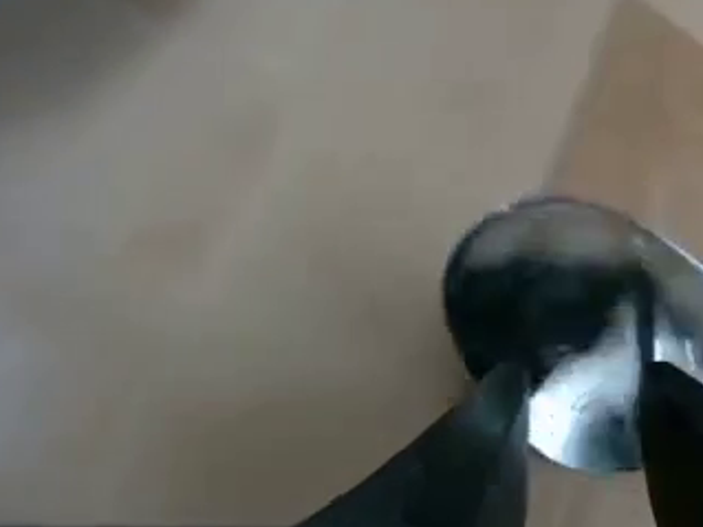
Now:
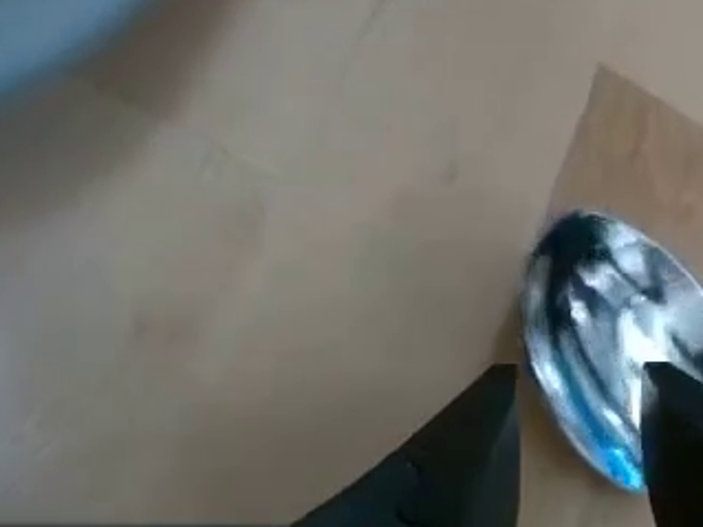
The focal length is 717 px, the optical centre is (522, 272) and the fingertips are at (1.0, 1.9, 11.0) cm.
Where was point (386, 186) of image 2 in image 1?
[396, 115]
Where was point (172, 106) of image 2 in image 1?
[176, 9]
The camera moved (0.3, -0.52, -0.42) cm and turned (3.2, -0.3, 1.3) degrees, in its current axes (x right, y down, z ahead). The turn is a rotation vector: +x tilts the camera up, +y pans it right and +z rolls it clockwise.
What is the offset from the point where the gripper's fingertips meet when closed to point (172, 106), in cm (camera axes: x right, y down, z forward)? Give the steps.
In image 1: (176, 9)
Lens distortion: small
With the camera's turn undone = (176, 9) rotated by (-3.2, 0.3, -1.3) degrees = (182, 62)
Shift in y = 62 − 106 = -44 px
Pixels from centre = 62 − 272 = -210 px
Depth = (focal length × move down − pixels from centre × move ahead) ÷ shift = (717 × (-0.52) − (-210) × (-0.42)) ÷ (-44) = (-372.84 − 88.2) ÷ (-44) = -461.04 ÷ (-44) = 10.5 cm
Right of the camera = (x − centre x) × depth ÷ focal length = (172 − 522) × 10.5 ÷ 717 = -5.1 cm
Down from the camera = (y − centre y) × depth ÷ focal length = (106 − 272) × 10.5 ÷ 717 = -2.4 cm
From the fingertips = (right, down, depth) − fingertips = (-5.1, -2.4, 10.5) − (1.0, 1.9, 11.0) = (-6.1, -4.3, -0.5) cm
Would closing now pinch that exact spot? no
